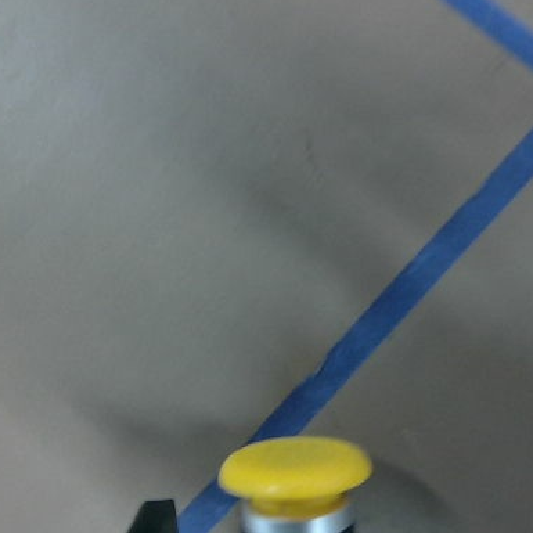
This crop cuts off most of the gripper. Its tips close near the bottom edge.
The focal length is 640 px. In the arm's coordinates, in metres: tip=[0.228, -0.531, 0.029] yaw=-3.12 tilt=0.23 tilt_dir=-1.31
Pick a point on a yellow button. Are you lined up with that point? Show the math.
Yellow button: pixel (294, 476)
Spot straight below the gripper: (366, 485)
Error right in the picture ≈ -0.018 m
Error up in the picture ≈ 0.010 m
Picture right, in the arm's axes = (cos(yaw), sin(yaw)) = (cos(-3.12), sin(-3.12)) = (-1.000, -0.022)
Picture up, in the arm's axes = (-sin(yaw), cos(yaw)) = (0.022, -1.000)
Move = error right × picture right + error up × picture up = -0.018 × (-1.000, -0.022) + 0.010 × (0.022, -1.000) = (0.018, -0.010) m
Target = tip + move = (0.228, -0.531) + (0.018, -0.010) = (0.246, -0.541) m
Distance to move = √(0.018² + (-0.010)²) = 0.021 m
Lined up (within 0.02 m)? 0.021 ≥ 0.02, so no
